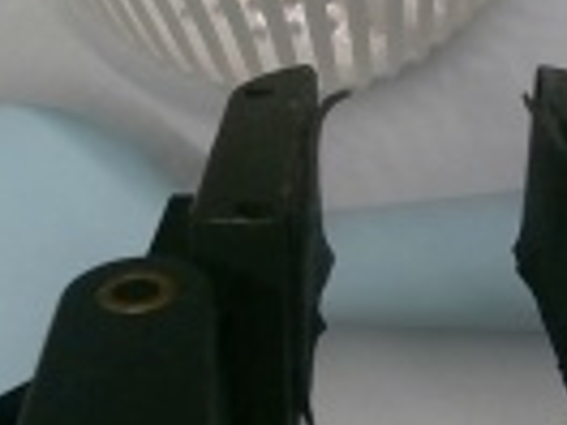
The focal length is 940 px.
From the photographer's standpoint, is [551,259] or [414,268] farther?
[414,268]

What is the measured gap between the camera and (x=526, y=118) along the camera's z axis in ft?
0.67

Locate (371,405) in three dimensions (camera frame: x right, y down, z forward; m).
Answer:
(0.018, 0.039, 0.192)

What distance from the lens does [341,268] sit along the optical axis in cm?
17.3

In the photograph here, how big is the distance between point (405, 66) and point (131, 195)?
7.3cm

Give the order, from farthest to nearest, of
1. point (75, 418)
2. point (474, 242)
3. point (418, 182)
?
point (418, 182)
point (474, 242)
point (75, 418)

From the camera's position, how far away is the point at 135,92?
0.22 meters

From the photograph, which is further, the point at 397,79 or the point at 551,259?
the point at 397,79

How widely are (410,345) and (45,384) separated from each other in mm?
136

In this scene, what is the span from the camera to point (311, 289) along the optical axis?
0.288ft

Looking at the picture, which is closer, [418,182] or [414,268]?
[414,268]

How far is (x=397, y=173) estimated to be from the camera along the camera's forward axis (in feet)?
0.68

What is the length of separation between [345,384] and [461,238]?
0.04 m

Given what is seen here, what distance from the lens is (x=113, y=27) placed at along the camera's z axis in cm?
20.5

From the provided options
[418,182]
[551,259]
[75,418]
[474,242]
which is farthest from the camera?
[418,182]

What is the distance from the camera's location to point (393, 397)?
0.629ft

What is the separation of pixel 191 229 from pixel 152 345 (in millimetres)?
13

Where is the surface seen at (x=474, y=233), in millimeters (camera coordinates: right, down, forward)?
(35, 4, 172)

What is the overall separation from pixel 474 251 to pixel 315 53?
0.05 metres

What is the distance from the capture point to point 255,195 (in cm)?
8.2

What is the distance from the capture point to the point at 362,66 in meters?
0.20

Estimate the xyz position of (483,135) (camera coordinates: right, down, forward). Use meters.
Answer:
(0.045, -0.017, 0.206)

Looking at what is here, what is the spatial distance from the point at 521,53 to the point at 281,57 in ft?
0.20
